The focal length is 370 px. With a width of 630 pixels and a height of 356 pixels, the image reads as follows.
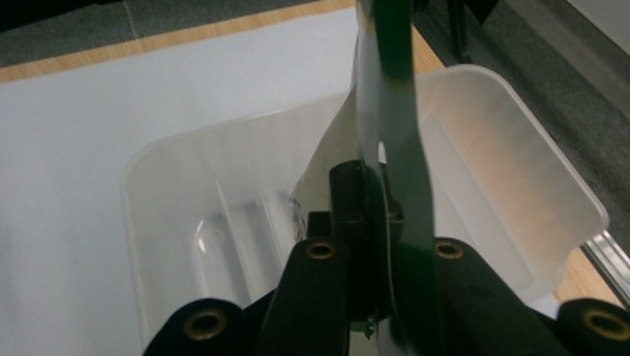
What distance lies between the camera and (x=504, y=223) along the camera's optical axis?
0.22m

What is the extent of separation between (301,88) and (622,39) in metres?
1.40

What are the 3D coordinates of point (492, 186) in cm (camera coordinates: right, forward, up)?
(12.6, 25.6, -0.6)

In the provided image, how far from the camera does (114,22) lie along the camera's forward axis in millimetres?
1104

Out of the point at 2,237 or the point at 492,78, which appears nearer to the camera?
the point at 492,78

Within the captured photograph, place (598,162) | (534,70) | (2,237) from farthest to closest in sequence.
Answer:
(534,70) → (598,162) → (2,237)

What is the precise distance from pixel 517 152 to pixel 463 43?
1129 millimetres

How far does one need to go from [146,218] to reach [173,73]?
0.18 meters

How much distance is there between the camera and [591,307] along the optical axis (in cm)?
5.9

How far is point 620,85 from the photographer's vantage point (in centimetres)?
122.0

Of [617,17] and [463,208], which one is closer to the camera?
[463,208]

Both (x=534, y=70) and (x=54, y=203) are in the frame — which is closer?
(x=54, y=203)

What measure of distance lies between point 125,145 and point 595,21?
1560mm

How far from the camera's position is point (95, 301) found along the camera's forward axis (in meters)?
0.24

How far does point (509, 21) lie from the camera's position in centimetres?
133.5

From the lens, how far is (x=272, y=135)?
21.8cm

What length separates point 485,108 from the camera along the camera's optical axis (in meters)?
0.24

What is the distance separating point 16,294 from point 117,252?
61 millimetres

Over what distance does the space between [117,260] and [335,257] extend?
230mm

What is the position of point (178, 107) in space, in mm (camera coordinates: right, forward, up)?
(-115, 313, 60)

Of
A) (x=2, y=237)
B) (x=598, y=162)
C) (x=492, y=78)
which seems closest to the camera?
(x=492, y=78)

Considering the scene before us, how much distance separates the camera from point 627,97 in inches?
47.28

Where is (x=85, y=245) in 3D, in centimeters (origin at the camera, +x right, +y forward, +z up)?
(-15.6, 25.5, -4.6)
